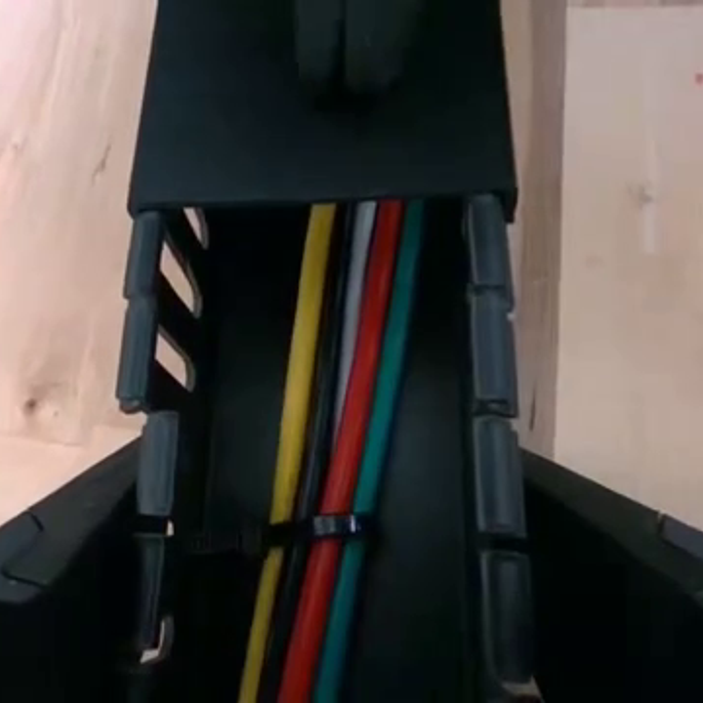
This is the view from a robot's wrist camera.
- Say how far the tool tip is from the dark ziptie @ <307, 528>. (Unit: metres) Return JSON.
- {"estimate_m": 0.013}
